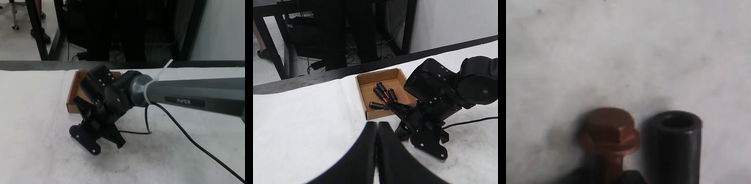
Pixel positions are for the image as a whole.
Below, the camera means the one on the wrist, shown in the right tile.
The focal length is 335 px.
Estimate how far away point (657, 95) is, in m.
0.115
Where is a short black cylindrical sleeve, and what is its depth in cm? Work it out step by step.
Position in the image: (676, 158)
Edges: (653, 160), (699, 160)
Size in pixels = 699 - 653 = 46 px
True size ≈ 1.6 cm
Distance = focal length · true size / size in pixels = 335 · 1.6 / 46 = 11.7 cm
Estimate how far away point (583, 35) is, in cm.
9.7
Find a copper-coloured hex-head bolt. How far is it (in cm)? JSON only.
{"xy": [607, 133], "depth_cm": 10.0}
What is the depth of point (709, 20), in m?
0.116
